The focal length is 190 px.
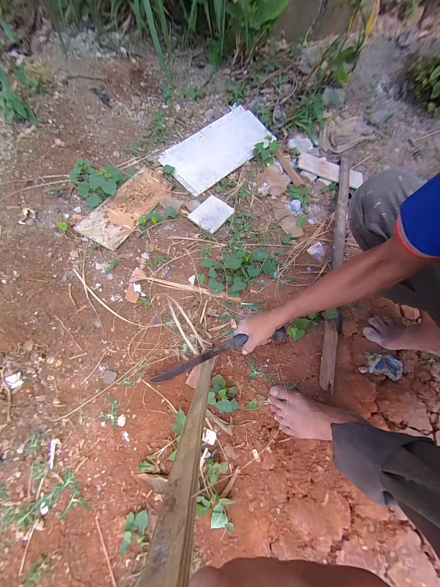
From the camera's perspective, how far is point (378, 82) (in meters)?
1.161

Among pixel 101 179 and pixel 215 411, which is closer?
pixel 215 411

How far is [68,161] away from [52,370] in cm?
71.3

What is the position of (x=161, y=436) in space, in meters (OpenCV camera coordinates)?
(-0.150, 0.368, 0.494)

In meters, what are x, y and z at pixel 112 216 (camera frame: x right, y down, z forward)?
(-0.360, -0.257, 0.647)

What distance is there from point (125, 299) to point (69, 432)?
1.176 ft

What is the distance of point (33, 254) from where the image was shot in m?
0.574

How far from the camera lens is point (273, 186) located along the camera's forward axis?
83.1 centimetres

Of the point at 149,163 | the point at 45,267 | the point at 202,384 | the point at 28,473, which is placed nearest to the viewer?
the point at 202,384

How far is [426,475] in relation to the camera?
193 mm

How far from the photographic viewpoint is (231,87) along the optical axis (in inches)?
37.43

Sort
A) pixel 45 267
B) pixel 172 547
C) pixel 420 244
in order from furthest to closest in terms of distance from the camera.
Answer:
1. pixel 45 267
2. pixel 420 244
3. pixel 172 547

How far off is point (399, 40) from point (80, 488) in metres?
2.666

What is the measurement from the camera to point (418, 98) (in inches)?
42.77

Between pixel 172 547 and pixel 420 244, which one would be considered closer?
pixel 172 547

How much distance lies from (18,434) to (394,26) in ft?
9.225

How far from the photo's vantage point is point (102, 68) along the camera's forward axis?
798 millimetres

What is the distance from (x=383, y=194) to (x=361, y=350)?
17.56 inches

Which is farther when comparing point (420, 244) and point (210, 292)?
point (210, 292)

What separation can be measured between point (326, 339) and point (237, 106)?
3.775 feet

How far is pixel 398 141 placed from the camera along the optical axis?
40.54 inches

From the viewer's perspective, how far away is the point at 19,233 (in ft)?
1.906

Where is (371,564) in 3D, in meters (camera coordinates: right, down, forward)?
(0.318, 0.568, 0.403)
